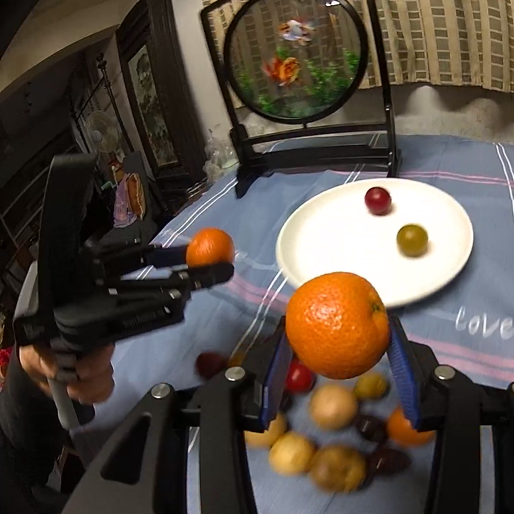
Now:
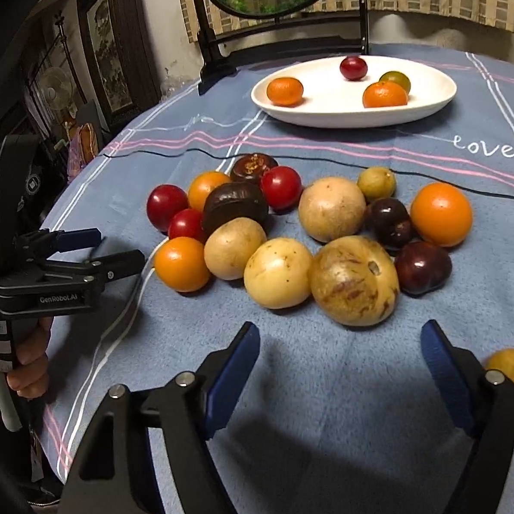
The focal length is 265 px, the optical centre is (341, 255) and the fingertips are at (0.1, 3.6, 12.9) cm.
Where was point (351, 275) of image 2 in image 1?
[330, 476]
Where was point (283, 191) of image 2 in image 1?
[299, 384]
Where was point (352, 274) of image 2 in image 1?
[330, 476]
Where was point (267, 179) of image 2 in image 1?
[287, 373]
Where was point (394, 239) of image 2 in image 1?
[372, 440]
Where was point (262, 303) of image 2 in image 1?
[280, 469]
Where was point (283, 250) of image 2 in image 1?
[293, 451]
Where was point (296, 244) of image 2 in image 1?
[302, 445]
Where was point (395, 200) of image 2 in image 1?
[375, 416]
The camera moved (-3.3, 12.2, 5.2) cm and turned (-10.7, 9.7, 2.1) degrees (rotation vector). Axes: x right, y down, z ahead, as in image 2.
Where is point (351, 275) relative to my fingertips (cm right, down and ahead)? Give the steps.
In image 1: (330, 476)
Lens distortion: too large to triangulate
Estimated depth: about 11.1 cm
Right of the camera = (x - centre x) * depth / focal length = (351 - 341) * 11.1 / 265 = 0.4 cm
Down from the camera = (y - centre y) * depth / focal length = (275 - 255) * 11.1 / 265 = 0.8 cm
Offset = (right, down, depth) - fingertips = (0.4, 0.8, 11.1) - (0.1, 3.6, 12.9) = (0.3, -2.8, -1.8) cm
Between the fingers? no
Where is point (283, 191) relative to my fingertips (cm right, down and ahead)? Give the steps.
In image 1: (299, 384)
Lens distortion: too large to triangulate
Estimated depth: about 17.7 cm
Right of the camera: about -4.0 cm
Down from the camera: about -4.4 cm
Offset = (right, down, depth) - fingertips = (-4.0, -4.4, 17.7) - (0.1, 3.6, 12.9) = (-4.1, -8.0, 4.8) cm
Between the fingers? no
